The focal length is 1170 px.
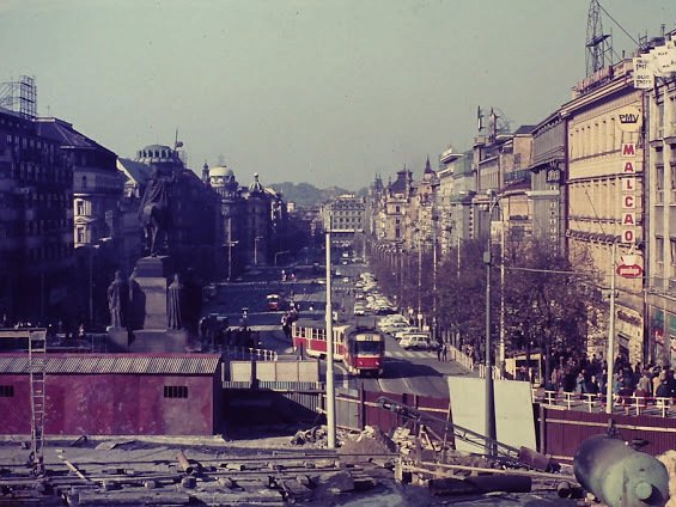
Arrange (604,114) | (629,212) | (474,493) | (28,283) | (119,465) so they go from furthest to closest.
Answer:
1. (28,283)
2. (604,114)
3. (629,212)
4. (119,465)
5. (474,493)

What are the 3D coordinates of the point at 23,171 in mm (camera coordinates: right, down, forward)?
(-20158, -5251, 75286)

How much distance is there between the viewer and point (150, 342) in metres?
39.4

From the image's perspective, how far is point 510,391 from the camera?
3097 centimetres

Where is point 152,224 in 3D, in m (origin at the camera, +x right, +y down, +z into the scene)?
(-6.50, -1.03, 41.16)

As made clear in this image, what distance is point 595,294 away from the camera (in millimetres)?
50133

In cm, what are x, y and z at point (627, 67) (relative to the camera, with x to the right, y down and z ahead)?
(1435, -922, 5784)

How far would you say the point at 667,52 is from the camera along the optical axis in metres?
40.9

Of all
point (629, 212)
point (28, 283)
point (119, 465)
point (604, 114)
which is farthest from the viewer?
point (28, 283)

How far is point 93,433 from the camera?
3379cm

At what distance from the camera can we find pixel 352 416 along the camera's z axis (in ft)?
118

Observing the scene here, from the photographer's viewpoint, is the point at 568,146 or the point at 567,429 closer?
the point at 567,429

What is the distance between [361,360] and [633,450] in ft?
105

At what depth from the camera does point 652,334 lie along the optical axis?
48138 millimetres

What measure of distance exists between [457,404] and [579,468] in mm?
10399

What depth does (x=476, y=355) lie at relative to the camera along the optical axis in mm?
52513

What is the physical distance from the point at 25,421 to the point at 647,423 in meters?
17.2

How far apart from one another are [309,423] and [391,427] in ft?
12.4

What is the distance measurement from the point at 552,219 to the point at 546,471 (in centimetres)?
4729

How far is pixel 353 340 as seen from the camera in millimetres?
51183

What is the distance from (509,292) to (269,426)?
15.9m

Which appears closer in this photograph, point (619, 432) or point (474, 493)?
point (474, 493)

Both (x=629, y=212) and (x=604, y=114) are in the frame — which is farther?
(x=604, y=114)
